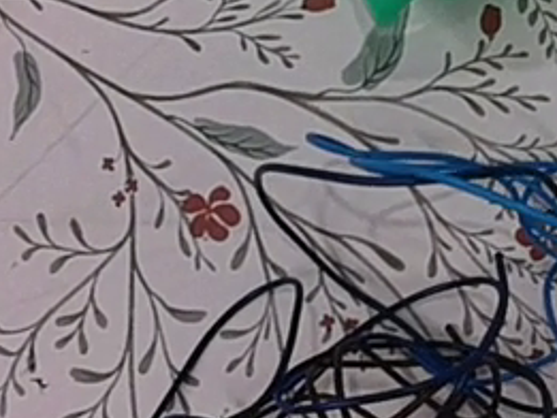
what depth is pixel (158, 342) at 19.8 centimeters.
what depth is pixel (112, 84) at 21.3 centimeters.
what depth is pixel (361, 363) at 18.5 centimeters.
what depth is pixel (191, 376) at 19.5 centimeters.
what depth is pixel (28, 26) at 22.1 centimeters.
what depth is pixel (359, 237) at 19.4 centimeters.
